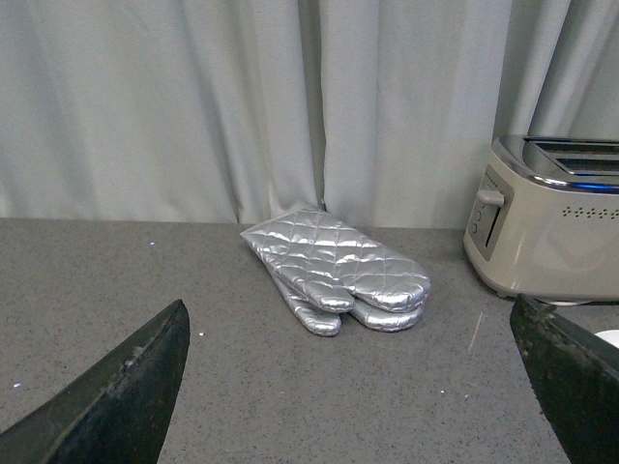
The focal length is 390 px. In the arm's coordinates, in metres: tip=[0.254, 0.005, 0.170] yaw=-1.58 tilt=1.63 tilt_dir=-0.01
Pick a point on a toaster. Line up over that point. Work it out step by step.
Toaster: pixel (543, 231)
Where the gripper would land: below the image
Offset right in the image: about 0.274 m
Offset up in the image: about 0.332 m
Image right, in the arm's axes = (cos(yaw), sin(yaw)) = (cos(-1.58), sin(-1.58)) = (-0.009, -1.000)
Image up, in the arm's axes = (-sin(yaw), cos(yaw)) = (1.000, -0.009)
Move = offset right * image right + offset up * image up = 0.274 * (-0.009, -1.000) + 0.332 * (1.000, -0.009) = (0.330, -0.277) m
Goal = tip + move = (0.254, 0.005) + (0.330, -0.277) = (0.584, -0.272) m
Length of the move = sqrt(0.330^2 + (-0.277)^2) = 0.431 m
Lined up already (within 0.02 m)? 0.431 >= 0.02, so no
